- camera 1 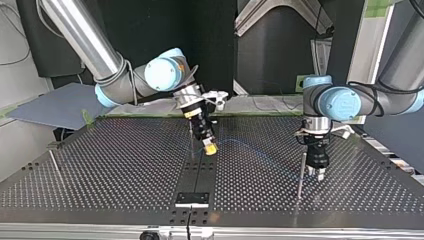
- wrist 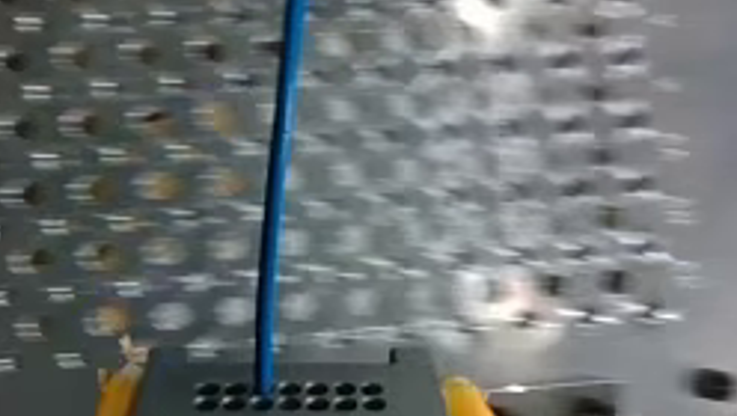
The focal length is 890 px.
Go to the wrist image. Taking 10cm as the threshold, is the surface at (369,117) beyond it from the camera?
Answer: Yes
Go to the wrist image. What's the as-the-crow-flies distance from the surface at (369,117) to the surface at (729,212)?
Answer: They're about 11.9cm apart.
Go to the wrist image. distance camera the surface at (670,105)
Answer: I'd say 29.8cm.
